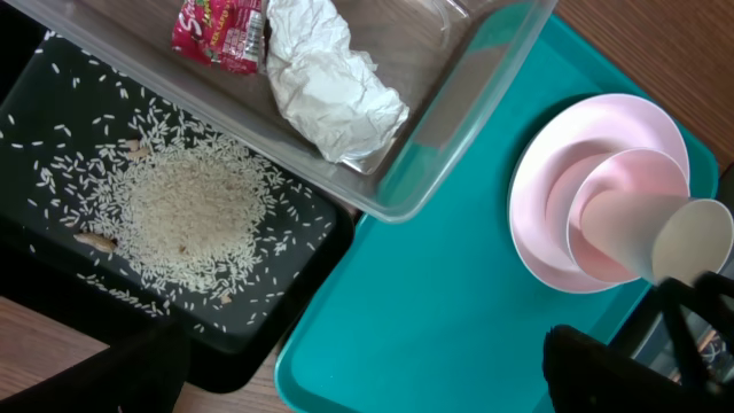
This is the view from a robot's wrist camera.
finger alignment to the white tissue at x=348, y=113: 1.4 cm left, 1.7 cm up
the plate at x=615, y=122 left or right of hand: Right
gripper centering move for the red snack wrapper: 10.4 cm left, 7.0 cm up
remaining fingertip advance to the white tissue: 19.0 cm
